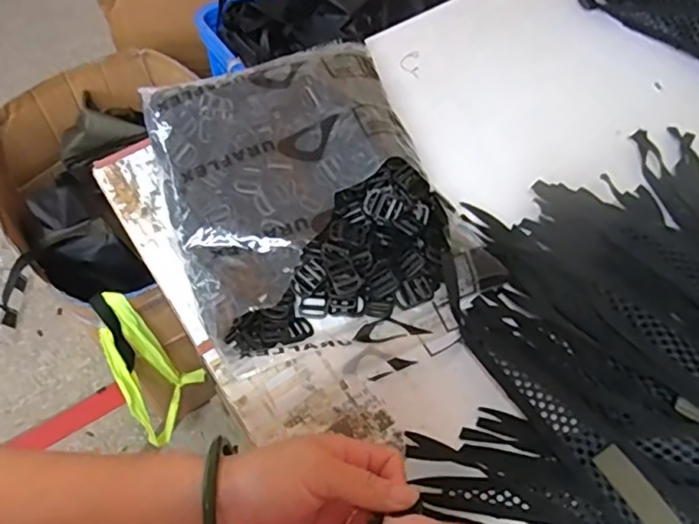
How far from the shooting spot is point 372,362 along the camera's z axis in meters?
0.52

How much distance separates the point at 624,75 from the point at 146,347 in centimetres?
75.2

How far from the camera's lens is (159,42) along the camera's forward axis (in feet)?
3.86

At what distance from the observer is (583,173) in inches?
25.46

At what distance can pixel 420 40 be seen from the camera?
755 mm

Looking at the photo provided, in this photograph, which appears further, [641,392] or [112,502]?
[641,392]

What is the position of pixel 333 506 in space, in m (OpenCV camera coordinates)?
(-0.010, 0.156, 0.362)

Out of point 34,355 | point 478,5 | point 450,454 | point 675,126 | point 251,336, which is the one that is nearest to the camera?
point 450,454

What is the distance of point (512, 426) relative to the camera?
48.6 centimetres

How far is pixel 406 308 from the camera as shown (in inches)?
20.98

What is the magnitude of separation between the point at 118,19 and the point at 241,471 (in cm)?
104.4

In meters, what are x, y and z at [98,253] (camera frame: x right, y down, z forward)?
(-0.440, -0.015, 0.996)

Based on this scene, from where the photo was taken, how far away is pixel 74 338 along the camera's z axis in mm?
1308

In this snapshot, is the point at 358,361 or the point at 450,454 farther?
the point at 358,361

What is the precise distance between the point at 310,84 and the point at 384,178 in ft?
0.43

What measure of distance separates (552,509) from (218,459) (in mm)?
276

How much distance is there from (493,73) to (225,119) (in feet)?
1.11

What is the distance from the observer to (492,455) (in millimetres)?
472

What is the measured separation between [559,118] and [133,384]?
74.4 cm

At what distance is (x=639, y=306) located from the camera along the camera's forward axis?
1.642 feet

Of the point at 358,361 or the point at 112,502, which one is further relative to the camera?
the point at 358,361

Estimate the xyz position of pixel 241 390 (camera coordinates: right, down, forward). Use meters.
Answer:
(-0.095, 0.113, 0.502)

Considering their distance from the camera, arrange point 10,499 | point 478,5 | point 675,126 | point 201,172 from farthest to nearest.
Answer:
point 478,5, point 675,126, point 201,172, point 10,499
